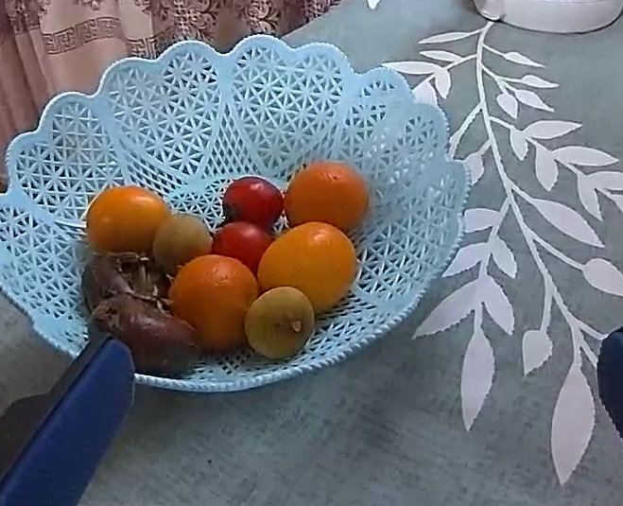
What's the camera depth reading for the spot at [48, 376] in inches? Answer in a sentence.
The depth is 9.5 in.
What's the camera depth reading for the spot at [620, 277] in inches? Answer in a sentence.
The depth is 9.8 in.
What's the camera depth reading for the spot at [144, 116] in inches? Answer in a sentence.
The depth is 12.4 in.
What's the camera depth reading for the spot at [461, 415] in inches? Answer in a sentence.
The depth is 8.6 in.
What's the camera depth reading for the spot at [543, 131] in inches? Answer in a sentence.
The depth is 12.9 in.
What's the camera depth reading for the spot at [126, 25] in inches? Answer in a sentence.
The depth is 40.0 in.
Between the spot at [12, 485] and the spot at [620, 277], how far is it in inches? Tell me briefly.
Looks like 10.2 in.
